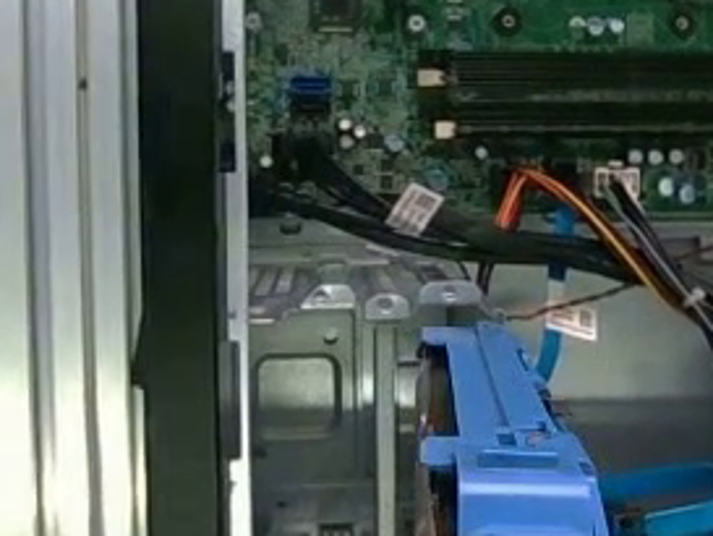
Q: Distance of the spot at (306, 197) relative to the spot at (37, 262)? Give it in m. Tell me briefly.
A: 0.133 m or so.
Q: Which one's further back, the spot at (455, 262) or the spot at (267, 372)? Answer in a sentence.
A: The spot at (267, 372) lies farther out.
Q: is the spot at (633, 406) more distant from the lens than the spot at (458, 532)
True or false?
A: true
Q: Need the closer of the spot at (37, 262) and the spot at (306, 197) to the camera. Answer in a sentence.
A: It looks like the spot at (306, 197) is nearer.
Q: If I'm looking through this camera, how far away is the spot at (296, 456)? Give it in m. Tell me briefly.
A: Roughly 0.453 m.
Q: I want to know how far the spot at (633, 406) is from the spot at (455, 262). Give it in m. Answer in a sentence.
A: That's roughly 0.128 m.
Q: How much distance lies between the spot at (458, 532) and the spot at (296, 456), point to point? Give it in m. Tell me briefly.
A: Close to 0.310 m.
